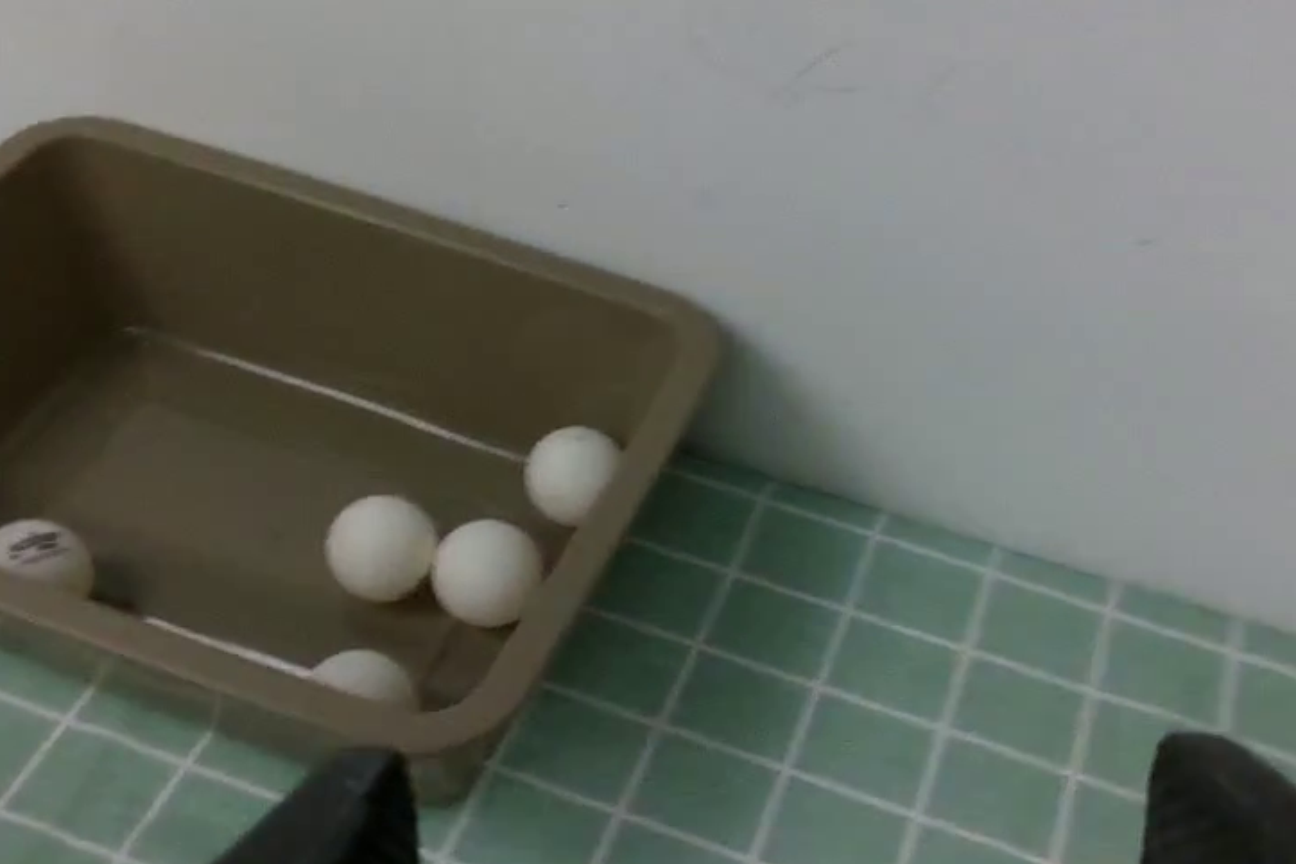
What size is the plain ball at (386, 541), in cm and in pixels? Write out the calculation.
Actual span ≈ 3.9 cm
Edges: (342, 586), (418, 510)
Span in pixels = √((418 − 342)² + (586 − 510)²) = 107 px
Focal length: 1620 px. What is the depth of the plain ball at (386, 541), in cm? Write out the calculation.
Distance from the camera = focal length × actual span ÷ span in pixels = 1620 × 3.9 ÷ 107 = 59.0 cm
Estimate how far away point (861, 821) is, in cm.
56.2
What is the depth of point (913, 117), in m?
0.538
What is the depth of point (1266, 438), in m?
0.578
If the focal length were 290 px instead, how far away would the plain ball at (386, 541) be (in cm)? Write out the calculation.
Distance from the camera = focal length × actual span ÷ span in pixels = 290 × 3.9 ÷ 107 = 10.6 cm
